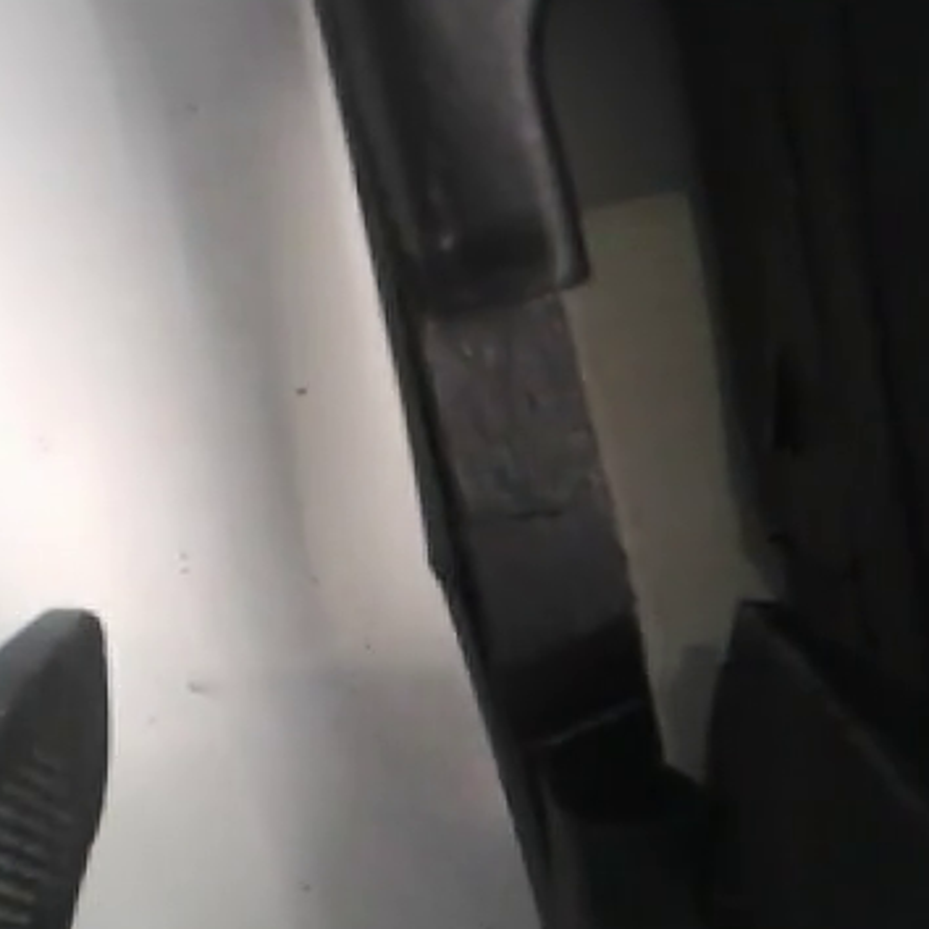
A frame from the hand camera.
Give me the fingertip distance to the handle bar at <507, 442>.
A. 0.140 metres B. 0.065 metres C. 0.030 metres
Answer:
C. 0.030 metres
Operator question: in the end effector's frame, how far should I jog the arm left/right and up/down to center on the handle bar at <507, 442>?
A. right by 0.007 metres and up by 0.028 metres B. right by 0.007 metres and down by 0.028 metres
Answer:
A. right by 0.007 metres and up by 0.028 metres
